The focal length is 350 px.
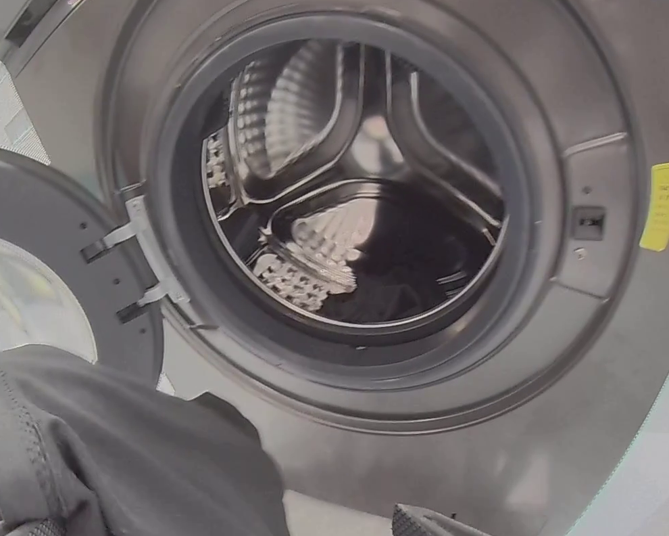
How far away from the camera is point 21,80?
0.26 m

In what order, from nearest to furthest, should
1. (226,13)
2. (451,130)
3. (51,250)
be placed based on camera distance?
(226,13)
(51,250)
(451,130)

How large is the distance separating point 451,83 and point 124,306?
33.9cm

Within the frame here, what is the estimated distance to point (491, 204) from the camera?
522 millimetres

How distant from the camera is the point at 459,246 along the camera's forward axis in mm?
570

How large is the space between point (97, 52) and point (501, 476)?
57.1cm

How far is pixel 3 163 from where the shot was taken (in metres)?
0.22

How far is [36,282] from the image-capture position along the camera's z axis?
257 mm

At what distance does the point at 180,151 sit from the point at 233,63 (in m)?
0.10

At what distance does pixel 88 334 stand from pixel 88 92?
0.24 meters

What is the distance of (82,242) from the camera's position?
0.28 meters

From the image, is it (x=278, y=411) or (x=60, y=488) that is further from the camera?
(x=278, y=411)

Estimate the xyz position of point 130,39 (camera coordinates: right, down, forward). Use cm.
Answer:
(-14.7, -19.3, 23.0)

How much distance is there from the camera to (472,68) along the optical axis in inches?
7.89

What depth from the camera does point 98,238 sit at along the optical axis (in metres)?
0.29

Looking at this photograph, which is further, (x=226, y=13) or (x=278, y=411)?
(x=278, y=411)

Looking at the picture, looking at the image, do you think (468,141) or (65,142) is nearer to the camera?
(65,142)

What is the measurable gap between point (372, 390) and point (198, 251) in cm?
23.3

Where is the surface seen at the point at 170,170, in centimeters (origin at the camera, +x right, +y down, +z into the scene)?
(-14.0, -9.2, 29.0)

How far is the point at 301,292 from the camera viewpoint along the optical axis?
1.993 feet

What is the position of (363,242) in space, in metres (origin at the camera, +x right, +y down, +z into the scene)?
(0.049, -0.043, 0.620)

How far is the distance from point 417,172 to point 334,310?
0.23 meters

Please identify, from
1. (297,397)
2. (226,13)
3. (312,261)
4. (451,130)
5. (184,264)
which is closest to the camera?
(226,13)
